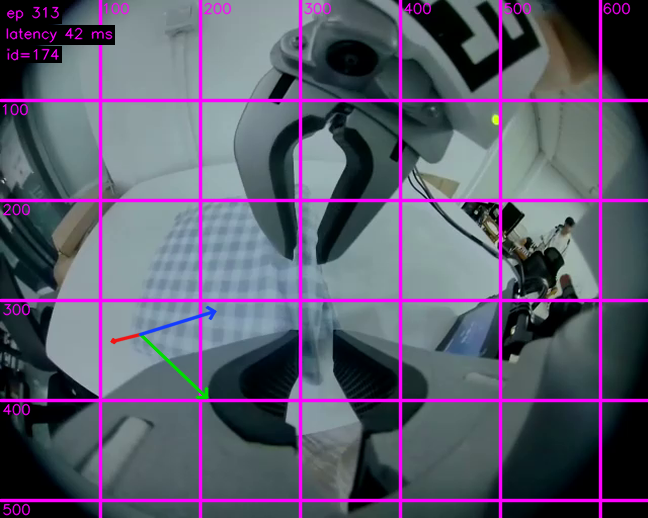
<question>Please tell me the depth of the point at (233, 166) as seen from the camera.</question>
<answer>about 39.4 centimetres</answer>
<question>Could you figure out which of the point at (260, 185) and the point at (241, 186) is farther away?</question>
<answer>the point at (241, 186)</answer>
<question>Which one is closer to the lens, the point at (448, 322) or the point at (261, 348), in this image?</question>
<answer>the point at (261, 348)</answer>
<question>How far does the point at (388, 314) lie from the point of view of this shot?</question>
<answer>about 16.9 centimetres</answer>
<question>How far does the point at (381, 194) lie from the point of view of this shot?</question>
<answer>about 10.5 centimetres</answer>
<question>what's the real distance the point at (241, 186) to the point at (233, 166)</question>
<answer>about 16.7 centimetres</answer>
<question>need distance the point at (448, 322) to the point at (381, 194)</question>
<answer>about 19.8 centimetres</answer>
